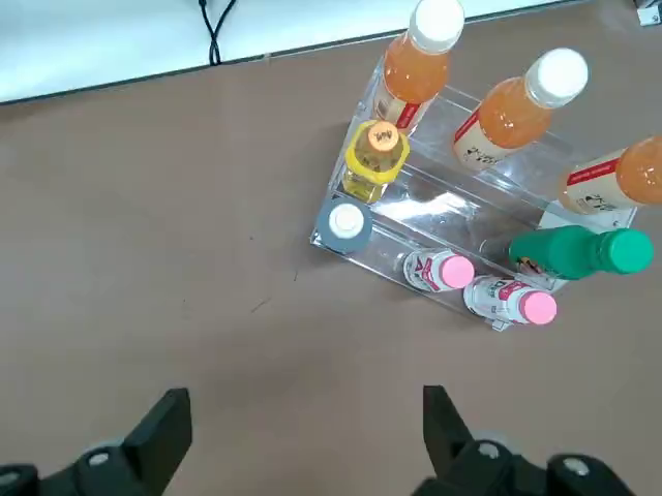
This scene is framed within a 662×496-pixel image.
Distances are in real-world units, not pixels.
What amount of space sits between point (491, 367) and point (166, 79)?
741 millimetres

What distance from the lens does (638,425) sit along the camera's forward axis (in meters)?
0.664

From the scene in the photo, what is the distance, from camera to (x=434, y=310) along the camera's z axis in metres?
0.672

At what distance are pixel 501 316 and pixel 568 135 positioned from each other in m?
0.359

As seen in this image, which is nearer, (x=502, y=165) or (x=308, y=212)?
(x=502, y=165)

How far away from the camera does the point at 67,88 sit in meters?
0.686

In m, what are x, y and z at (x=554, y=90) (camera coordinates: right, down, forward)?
(0.166, -0.119, 0.295)

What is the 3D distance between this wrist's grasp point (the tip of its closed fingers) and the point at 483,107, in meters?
0.329

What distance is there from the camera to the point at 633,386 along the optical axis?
0.666m

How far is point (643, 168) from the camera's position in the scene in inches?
14.41

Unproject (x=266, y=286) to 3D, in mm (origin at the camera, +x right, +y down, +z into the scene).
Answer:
(-111, 62, 674)

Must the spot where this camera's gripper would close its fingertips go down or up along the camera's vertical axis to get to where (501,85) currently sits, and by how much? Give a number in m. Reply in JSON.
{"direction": "up", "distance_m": 0.203}

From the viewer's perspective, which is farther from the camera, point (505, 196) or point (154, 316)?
point (154, 316)

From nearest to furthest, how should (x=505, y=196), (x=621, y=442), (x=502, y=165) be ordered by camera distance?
(x=502, y=165), (x=505, y=196), (x=621, y=442)

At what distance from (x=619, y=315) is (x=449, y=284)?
40.0cm

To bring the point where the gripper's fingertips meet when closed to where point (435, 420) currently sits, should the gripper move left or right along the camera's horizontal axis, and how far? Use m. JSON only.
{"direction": "right", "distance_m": 0.039}

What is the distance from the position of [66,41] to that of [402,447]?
2.955 ft

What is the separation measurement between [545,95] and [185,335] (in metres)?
0.610

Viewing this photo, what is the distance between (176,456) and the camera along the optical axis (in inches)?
5.03

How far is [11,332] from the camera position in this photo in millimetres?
673

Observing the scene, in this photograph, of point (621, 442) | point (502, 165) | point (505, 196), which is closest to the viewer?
point (502, 165)

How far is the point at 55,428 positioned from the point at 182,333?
0.876ft

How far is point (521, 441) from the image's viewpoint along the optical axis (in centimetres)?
66.4

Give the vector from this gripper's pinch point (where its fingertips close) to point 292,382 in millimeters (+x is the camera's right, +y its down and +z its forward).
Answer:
(-59, 168, 513)

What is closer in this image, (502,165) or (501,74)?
(502,165)

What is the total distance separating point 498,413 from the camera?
26.21 inches

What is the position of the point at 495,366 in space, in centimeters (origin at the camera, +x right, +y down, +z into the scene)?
(27.4, 19.6, 66.8)
